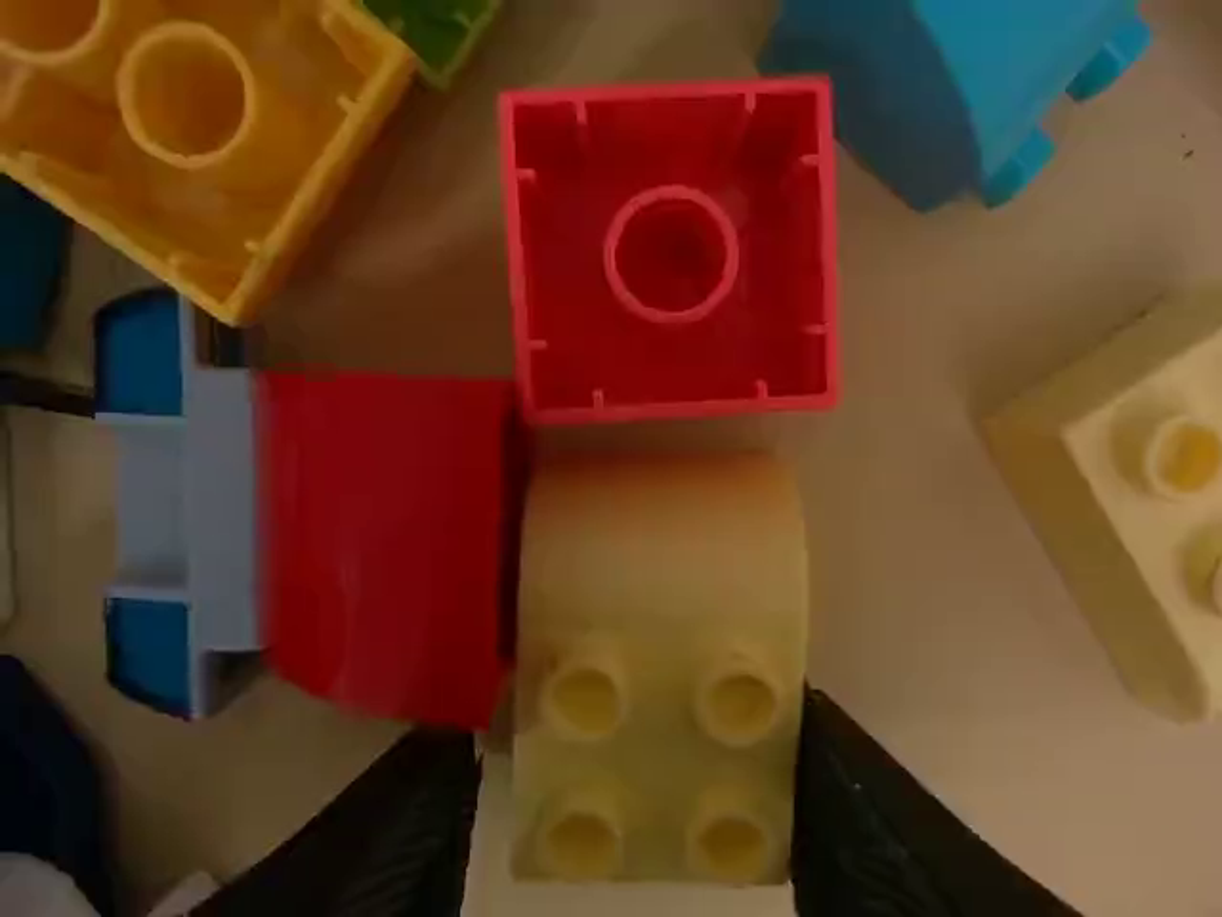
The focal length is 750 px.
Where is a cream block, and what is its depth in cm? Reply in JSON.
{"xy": [659, 612], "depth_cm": 7.8}
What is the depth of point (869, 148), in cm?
9.1
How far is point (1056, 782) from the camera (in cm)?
10.4
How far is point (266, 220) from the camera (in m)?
0.08
